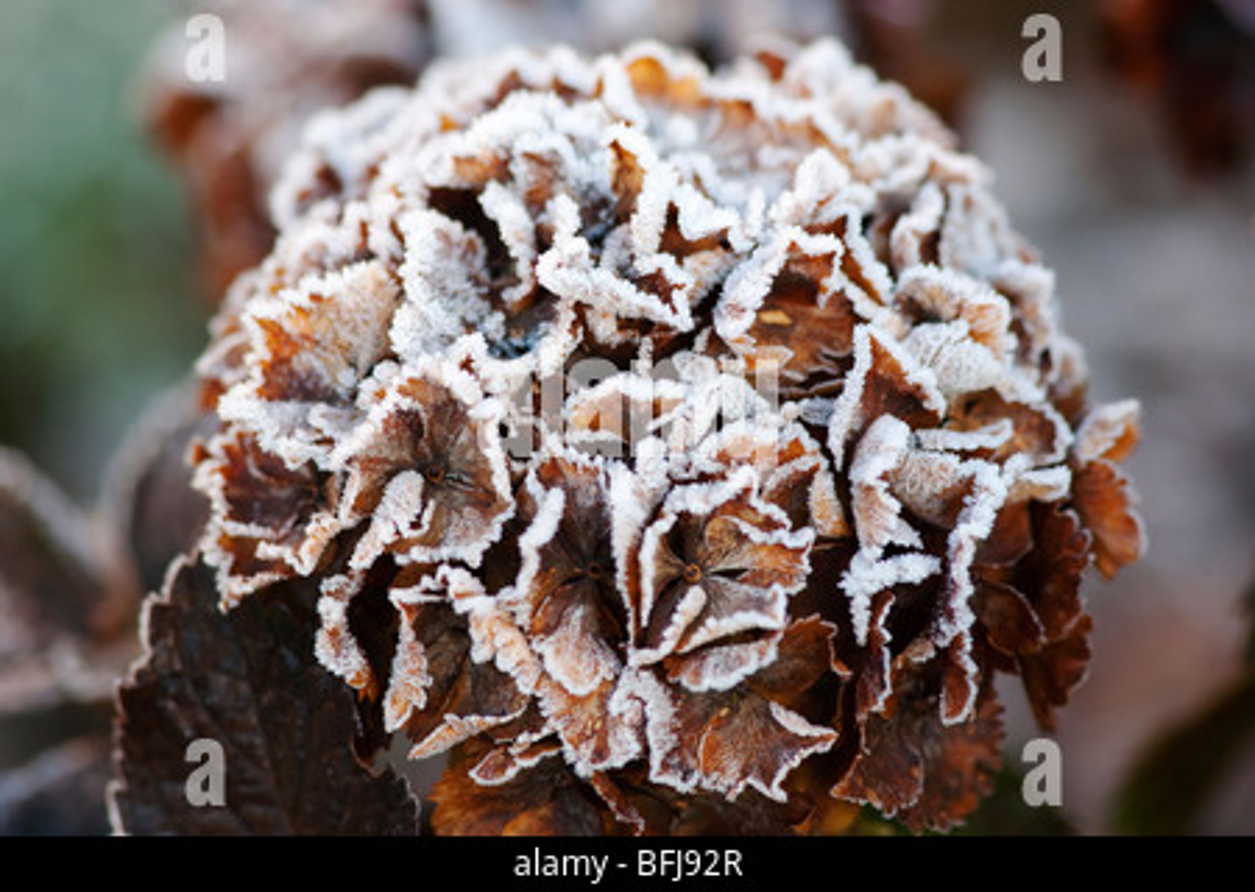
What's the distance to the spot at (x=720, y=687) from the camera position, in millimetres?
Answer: 258 millimetres.
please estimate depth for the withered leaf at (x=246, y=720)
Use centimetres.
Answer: 30.0 centimetres.
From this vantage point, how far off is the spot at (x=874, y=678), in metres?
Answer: 0.265 metres.
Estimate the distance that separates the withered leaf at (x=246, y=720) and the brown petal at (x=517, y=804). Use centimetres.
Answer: 5.1 centimetres.
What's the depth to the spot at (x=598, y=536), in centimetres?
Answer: 26.4 centimetres.
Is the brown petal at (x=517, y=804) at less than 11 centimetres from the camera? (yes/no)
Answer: No.
